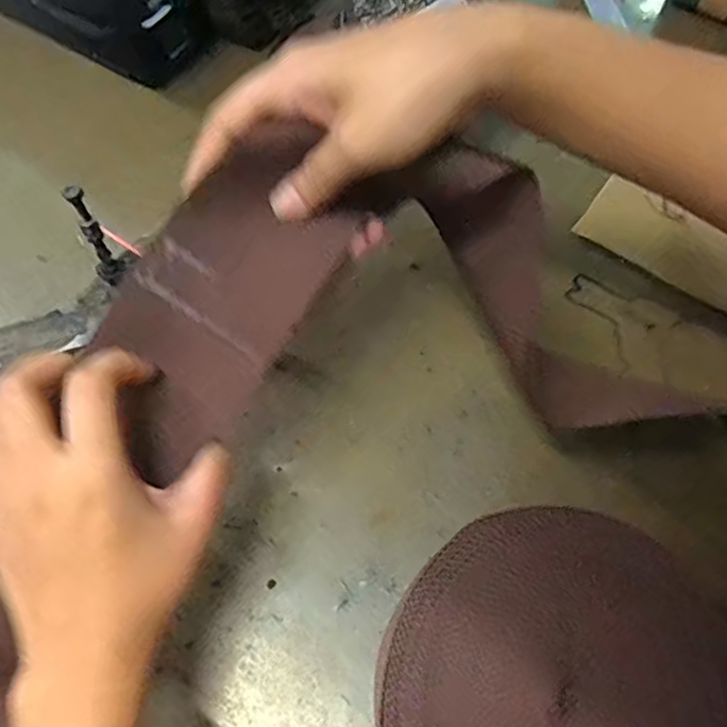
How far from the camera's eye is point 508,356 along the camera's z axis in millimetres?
425

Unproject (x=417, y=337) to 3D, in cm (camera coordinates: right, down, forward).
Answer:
(3.6, -1.6, 43.8)

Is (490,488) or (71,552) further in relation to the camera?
(490,488)

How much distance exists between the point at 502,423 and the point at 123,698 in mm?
254

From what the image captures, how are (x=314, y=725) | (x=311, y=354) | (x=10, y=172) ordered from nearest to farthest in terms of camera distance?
(x=314, y=725) < (x=311, y=354) < (x=10, y=172)

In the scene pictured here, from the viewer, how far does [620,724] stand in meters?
0.265

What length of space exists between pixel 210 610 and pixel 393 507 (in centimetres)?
11.7

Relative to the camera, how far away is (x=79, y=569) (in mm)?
258

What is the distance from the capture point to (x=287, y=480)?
0.395 meters

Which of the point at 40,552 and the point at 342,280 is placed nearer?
the point at 40,552

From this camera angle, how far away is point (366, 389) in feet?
1.394

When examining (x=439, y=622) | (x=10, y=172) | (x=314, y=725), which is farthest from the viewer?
(x=10, y=172)

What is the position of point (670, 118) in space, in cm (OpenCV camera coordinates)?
(12.1, -9.6, 25.9)

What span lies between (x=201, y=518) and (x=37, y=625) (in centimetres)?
7.2

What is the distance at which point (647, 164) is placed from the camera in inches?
11.07

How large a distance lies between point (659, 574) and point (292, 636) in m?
0.190

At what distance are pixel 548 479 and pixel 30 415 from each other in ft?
0.917

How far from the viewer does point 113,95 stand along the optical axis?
528 mm

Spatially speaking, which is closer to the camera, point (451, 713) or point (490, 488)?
point (451, 713)

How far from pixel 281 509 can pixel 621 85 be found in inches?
10.90

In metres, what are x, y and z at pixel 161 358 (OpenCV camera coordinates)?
(-0.093, -0.002, 0.306)

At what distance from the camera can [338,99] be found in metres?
0.264

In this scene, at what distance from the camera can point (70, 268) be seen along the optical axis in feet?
1.498
